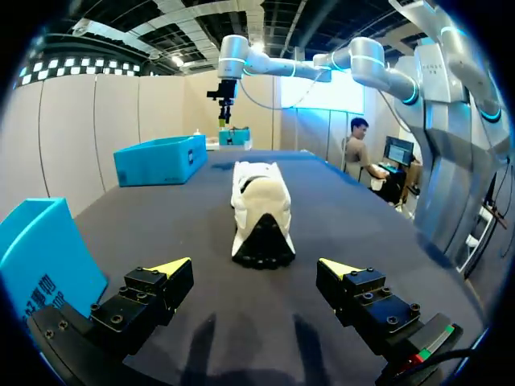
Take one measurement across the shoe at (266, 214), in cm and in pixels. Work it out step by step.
Physical size ≈ 7.5 cm
Edge pixels: (234, 215), (291, 214)
Size in pixels = sqrt((291 - 234)^2 + (215 - 214)^2) = 57 px
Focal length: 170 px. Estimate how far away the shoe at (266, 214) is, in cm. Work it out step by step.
Distance from the camera = focal length * physical size / size in pixels = 170 * 7.5 / 57 = 22.4 cm
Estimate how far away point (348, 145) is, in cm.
174.5
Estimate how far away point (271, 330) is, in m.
0.14
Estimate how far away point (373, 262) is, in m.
0.22
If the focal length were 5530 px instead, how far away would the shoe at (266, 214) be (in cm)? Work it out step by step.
Distance from the camera = focal length * physical size / size in pixels = 5530 * 7.5 / 57 = 727.6 cm
